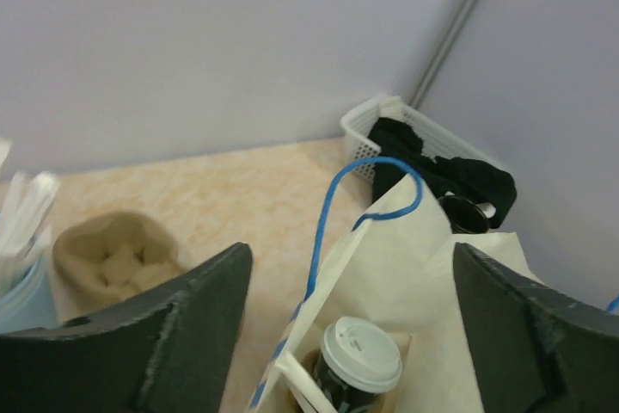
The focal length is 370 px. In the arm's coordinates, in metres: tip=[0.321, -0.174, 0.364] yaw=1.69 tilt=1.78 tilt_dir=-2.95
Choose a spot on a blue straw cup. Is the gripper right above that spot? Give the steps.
Blue straw cup: at (21, 311)
Where the gripper would land: below the picture
Error right in the picture: about -0.196 m
Error up in the picture: about 0.066 m
Picture right, in the arm's axes = (cos(yaw), sin(yaw)) = (cos(1.69), sin(1.69)) = (-0.119, 0.993)
Picture up, in the arm's axes = (-sin(yaw), cos(yaw)) = (-0.993, -0.119)
Move = error right * picture right + error up * picture up = -0.196 * (-0.119, 0.993) + 0.066 * (-0.993, -0.119) = (-0.042, -0.202) m
New position = tip + move = (0.321, -0.174) + (-0.042, -0.202) = (0.279, -0.376) m
Distance to move = sqrt((-0.042)^2 + (-0.202)^2) = 0.206 m
Lined up (within 0.02 m)? 0.206 >= 0.02, so no
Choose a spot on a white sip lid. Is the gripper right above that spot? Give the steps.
White sip lid: at (361, 353)
Where the gripper would land: below the picture
Error right in the picture: about 0.083 m
Error up in the picture: about 0.096 m
Picture right, in the arm's axes = (cos(yaw), sin(yaw)) = (cos(1.69), sin(1.69)) = (-0.119, 0.993)
Picture up, in the arm's axes = (-sin(yaw), cos(yaw)) = (-0.993, -0.119)
Move = error right * picture right + error up * picture up = 0.083 * (-0.119, 0.993) + 0.096 * (-0.993, -0.119) = (-0.105, 0.071) m
New position = tip + move = (0.321, -0.174) + (-0.105, 0.071) = (0.216, -0.103) m
Distance to move = sqrt((-0.105)^2 + 0.071^2) = 0.127 m
Lined up (within 0.02 m)? 0.127 >= 0.02, so no
